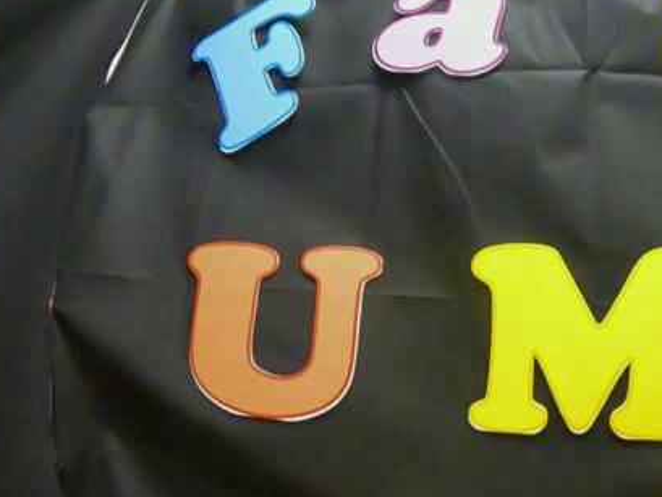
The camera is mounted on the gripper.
nearer the camera, point 599,15 or point 162,300: Point 599,15
point 458,254 → point 468,363 length: 155 mm
range to point 476,157: 648 mm
point 458,254 distance from lens: 630 mm
depth of point 651,110: 566 mm
point 468,363 range from camera: 596 mm
estimated depth of point 420,99: 681 mm
